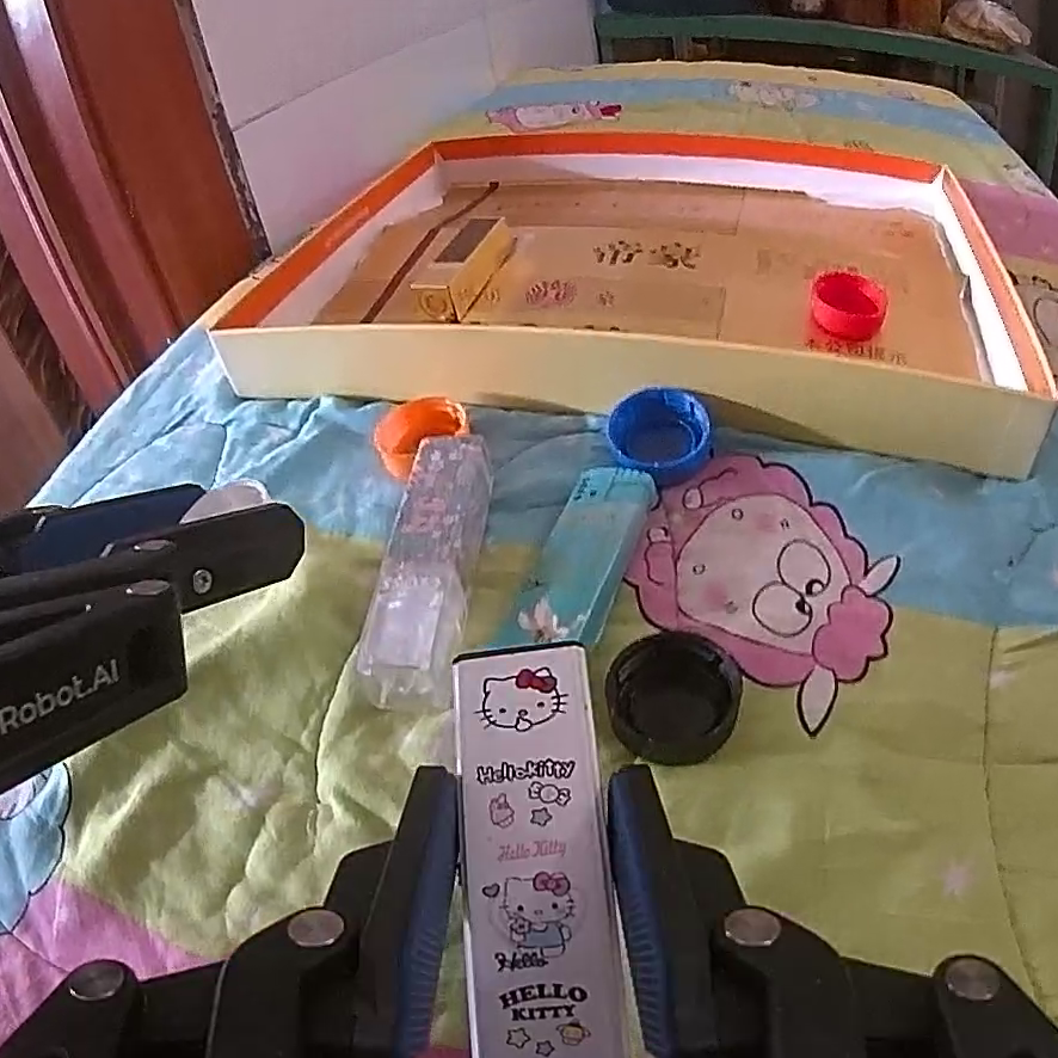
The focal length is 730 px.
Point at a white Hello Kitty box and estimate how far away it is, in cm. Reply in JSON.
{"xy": [534, 866], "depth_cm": 11.3}
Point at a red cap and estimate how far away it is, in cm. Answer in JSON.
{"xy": [846, 305], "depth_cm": 25.4}
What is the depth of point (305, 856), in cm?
15.5
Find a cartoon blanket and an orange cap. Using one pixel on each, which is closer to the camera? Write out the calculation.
Cartoon blanket: at (1038, 725), depth: about 14.7 cm
Orange cap: at (414, 418), depth: about 23.5 cm
Depths: 14.7 < 23.5
Answer: cartoon blanket
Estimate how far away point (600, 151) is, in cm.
35.9
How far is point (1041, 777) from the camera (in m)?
0.139
